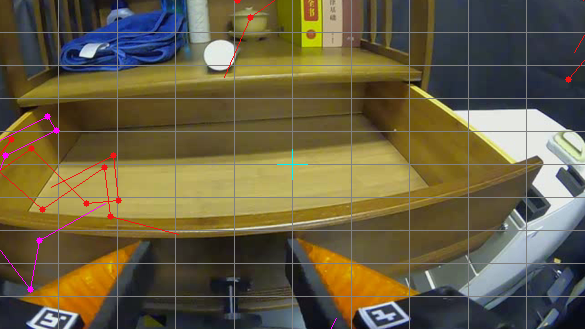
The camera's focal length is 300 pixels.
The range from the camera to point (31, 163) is 27cm.
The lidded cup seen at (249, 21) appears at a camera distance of 51cm.
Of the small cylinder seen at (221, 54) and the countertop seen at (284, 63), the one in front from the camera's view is the small cylinder.
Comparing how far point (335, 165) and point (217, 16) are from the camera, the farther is point (217, 16).
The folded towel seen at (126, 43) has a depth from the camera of 34cm.
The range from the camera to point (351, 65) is 37cm.
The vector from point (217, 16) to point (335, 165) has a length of 46cm.
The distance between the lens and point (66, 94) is 27cm.
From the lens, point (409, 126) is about 39cm away.
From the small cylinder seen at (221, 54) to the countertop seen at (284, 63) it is 9cm.
